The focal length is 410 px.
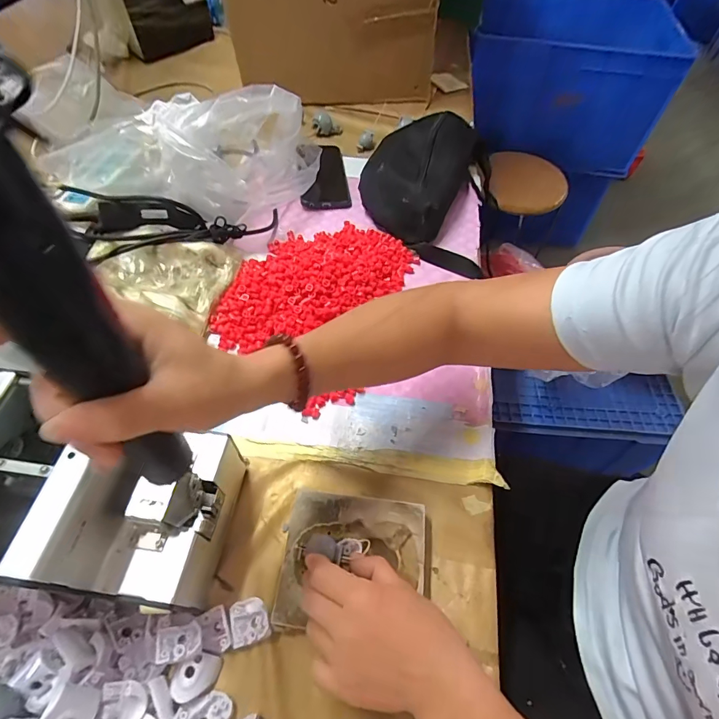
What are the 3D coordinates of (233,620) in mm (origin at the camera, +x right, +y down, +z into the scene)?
(-100, 206, 326)

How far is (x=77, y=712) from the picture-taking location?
26.8 centimetres

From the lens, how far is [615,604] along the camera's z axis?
1.210 ft

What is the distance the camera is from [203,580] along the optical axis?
34.2cm

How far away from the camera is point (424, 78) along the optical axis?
36.17 inches

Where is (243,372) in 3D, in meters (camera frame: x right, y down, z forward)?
(-0.066, 0.007, 0.234)

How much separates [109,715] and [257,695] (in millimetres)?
98

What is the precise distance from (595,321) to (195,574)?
36.0cm

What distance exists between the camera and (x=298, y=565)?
331 mm

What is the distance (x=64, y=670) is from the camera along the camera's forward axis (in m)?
0.283

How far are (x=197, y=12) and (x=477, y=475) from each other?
4.560 feet

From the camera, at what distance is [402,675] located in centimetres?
24.9

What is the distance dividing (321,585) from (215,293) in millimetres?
360

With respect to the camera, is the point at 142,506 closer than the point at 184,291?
Yes

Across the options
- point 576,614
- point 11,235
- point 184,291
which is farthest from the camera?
point 184,291

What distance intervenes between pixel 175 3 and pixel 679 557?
1521 millimetres

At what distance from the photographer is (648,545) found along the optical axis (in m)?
0.262

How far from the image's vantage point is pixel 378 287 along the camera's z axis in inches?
21.15

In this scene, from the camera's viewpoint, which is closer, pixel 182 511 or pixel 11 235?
pixel 11 235

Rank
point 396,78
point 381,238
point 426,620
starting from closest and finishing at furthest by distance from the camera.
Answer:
point 426,620 < point 381,238 < point 396,78

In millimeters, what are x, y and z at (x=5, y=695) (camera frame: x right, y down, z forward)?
(-235, 223, 274)

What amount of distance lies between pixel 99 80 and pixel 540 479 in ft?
3.174

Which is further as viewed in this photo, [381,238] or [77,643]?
[381,238]
